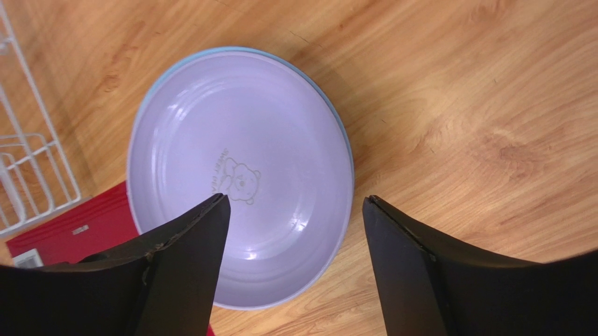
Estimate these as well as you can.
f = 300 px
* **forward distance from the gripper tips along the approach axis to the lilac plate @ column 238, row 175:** 7.6 cm.
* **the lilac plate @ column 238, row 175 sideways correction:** Left 4.7 cm.
